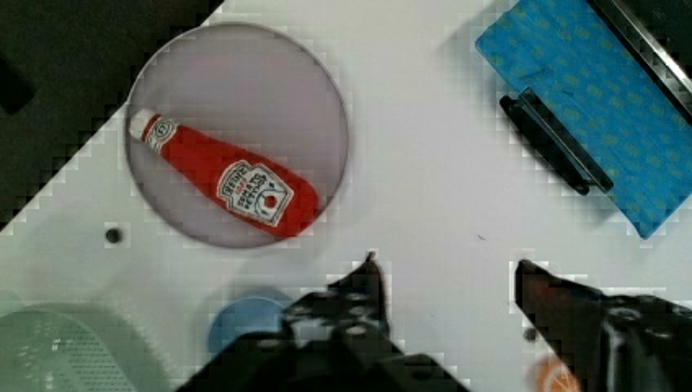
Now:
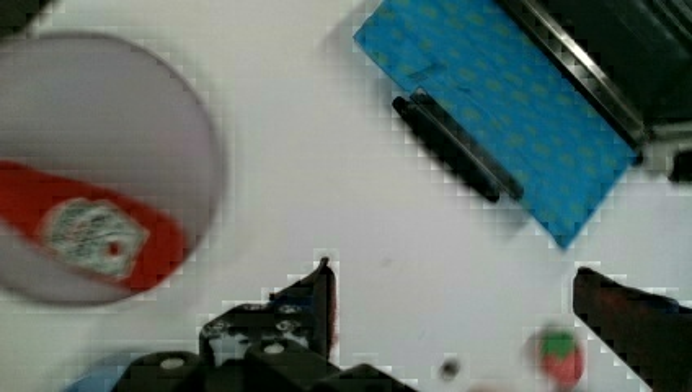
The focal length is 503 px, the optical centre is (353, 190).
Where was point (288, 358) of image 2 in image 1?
on the gripper
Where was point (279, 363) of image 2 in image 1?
on the gripper
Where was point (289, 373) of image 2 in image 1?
on the gripper
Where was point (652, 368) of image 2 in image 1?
on the gripper
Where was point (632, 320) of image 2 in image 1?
on the gripper
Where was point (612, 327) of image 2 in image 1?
on the gripper
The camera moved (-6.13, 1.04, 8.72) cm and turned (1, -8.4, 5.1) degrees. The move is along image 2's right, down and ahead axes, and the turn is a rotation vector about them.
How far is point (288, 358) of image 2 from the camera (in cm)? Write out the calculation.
Match in image 1: it moves with the camera, so can't triangulate
Depth: about 9.9 cm
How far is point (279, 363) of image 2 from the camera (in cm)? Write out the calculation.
Match in image 1: it moves with the camera, so can't triangulate
Depth: about 9.7 cm
